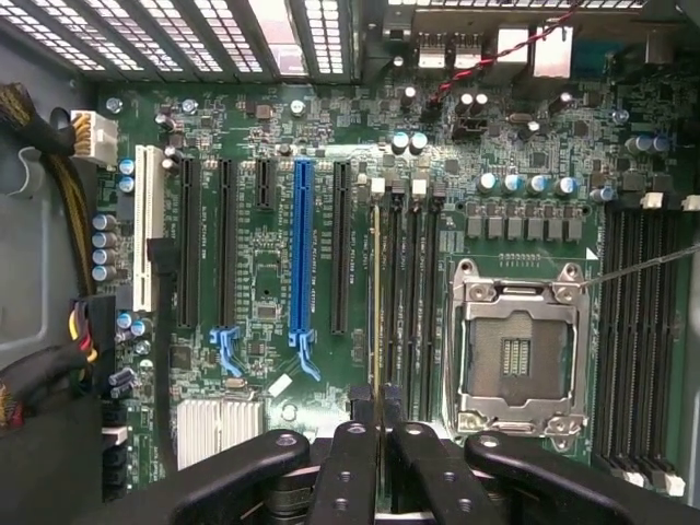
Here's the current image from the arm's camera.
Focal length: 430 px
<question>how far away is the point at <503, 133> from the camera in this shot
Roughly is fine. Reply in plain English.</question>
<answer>The point at <503, 133> appears at a camera distance of 23 cm.</answer>
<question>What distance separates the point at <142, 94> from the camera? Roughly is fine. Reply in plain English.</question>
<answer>The point at <142, 94> appears at a camera distance of 23 cm.</answer>
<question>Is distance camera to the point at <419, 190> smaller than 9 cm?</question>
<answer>nope</answer>
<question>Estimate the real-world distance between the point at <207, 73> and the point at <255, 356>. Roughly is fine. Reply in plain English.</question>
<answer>The point at <255, 356> lies at a distance from the point at <207, 73> of about 15 cm.</answer>
